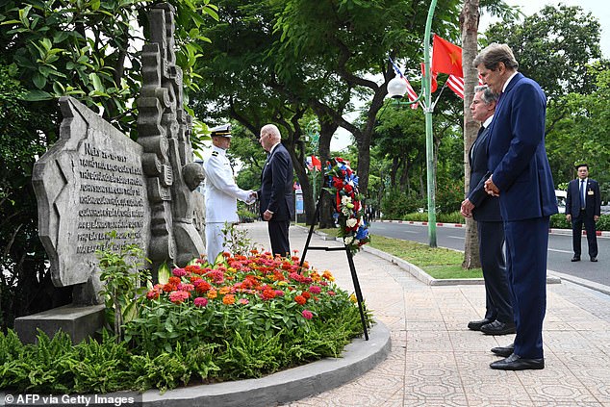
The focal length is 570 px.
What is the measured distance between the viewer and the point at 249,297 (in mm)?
4387

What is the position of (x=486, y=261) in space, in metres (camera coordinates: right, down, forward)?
(1.75, 0.56, 5.46)

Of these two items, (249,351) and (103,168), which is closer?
(249,351)

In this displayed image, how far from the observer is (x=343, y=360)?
4062 millimetres

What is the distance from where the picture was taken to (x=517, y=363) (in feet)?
13.3

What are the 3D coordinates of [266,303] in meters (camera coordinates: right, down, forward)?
(-0.29, 0.76, 4.29)

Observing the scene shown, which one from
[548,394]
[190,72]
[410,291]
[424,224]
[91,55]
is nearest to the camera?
[548,394]

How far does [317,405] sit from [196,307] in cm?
108

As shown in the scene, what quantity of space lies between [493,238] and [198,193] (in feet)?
10.9

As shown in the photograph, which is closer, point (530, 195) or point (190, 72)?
point (530, 195)

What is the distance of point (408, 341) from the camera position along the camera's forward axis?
5.11 metres

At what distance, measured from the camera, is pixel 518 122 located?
4102mm

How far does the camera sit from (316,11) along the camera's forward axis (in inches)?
691

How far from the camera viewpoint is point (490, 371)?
406cm

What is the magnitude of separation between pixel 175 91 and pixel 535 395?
14.6 feet

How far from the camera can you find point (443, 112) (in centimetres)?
3306

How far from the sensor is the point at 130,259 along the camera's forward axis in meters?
5.03

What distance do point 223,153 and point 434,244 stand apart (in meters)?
9.23

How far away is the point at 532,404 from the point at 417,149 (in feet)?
135

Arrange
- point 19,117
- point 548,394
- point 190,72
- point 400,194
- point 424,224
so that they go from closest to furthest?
point 548,394
point 19,117
point 190,72
point 424,224
point 400,194

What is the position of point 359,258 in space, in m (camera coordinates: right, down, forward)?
(1.38, 1.40, 14.40)

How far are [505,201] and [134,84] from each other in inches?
156

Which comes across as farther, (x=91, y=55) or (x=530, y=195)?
(x=91, y=55)
